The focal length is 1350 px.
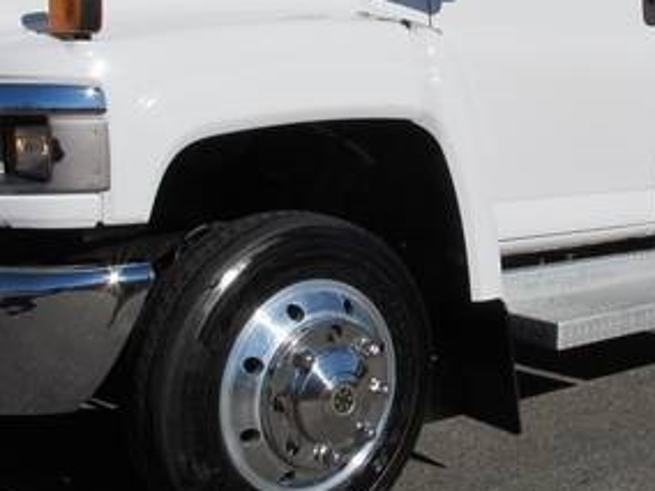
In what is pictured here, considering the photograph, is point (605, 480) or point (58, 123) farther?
point (605, 480)

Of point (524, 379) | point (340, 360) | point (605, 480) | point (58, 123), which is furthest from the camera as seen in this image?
point (524, 379)

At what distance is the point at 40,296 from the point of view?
3.15 meters

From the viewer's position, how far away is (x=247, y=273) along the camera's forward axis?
3403 millimetres

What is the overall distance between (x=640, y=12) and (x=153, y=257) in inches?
81.4

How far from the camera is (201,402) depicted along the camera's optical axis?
11.1ft

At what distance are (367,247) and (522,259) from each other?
1.05 meters

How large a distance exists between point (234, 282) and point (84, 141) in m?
0.54

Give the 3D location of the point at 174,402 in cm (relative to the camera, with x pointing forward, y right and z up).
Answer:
(335, -37, -38)

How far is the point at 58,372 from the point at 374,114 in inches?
42.3

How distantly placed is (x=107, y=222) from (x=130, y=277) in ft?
0.54

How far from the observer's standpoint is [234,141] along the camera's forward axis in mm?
3616

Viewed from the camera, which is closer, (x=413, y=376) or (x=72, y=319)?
(x=72, y=319)

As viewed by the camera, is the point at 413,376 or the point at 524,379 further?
the point at 524,379

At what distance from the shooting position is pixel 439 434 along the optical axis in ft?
15.7

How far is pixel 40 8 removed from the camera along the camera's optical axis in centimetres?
338

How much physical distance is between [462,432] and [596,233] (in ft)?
2.79

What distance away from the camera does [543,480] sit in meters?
4.27

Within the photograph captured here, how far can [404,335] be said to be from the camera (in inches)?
149

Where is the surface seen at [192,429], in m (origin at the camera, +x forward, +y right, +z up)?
(3.38, -0.33, -0.45)

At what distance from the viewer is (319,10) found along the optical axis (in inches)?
148

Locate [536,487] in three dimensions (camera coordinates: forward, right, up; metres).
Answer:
(4.20, 0.65, -0.75)

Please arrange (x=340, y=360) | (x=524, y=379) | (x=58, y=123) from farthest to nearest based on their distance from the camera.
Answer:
(x=524, y=379)
(x=340, y=360)
(x=58, y=123)
